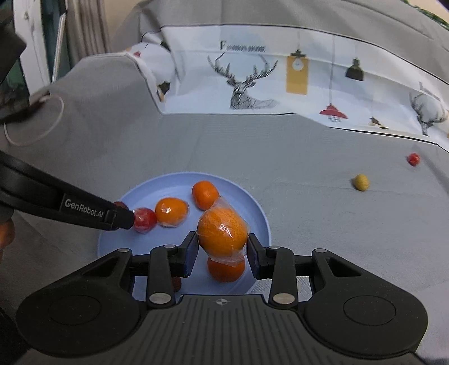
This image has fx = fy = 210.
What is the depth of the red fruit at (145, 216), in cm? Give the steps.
Real size: about 3.1 cm
Edges: (145, 207), (145, 233)
Apparent size = 233 - 207 = 26 px
Distance = focal length * real size / apparent size = 210 * 3.1 / 26 = 25.0 cm
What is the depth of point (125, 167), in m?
0.326
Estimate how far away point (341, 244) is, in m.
0.229
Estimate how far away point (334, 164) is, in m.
0.341
